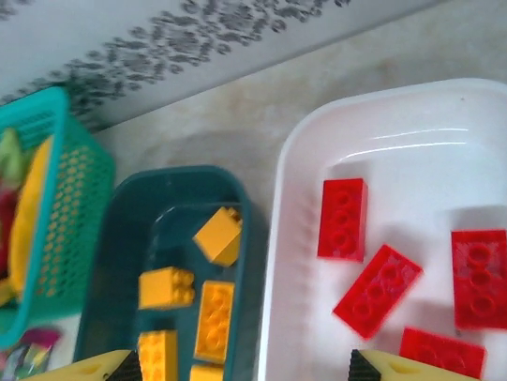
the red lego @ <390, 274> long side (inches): 2.4
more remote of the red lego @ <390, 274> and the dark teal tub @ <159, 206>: dark teal tub
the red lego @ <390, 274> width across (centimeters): 3.0
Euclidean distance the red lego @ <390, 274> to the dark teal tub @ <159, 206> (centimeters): 23.9
